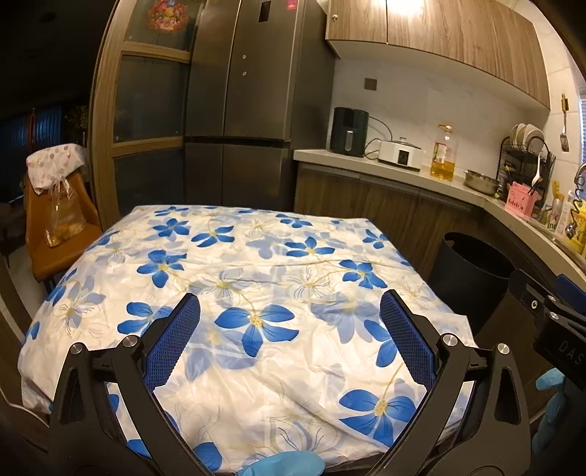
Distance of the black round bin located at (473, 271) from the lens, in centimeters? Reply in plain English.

The black round bin located at (473, 271) has a depth from the camera of 32.2 centimeters.

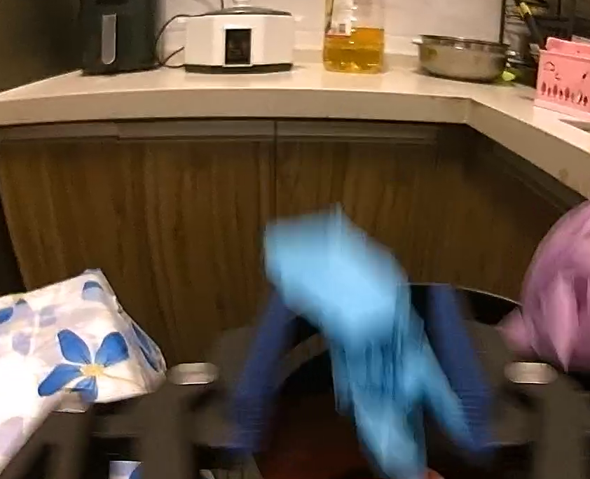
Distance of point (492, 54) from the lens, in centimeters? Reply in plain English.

Point (492, 54) has a depth from the camera of 94.0 centimeters.

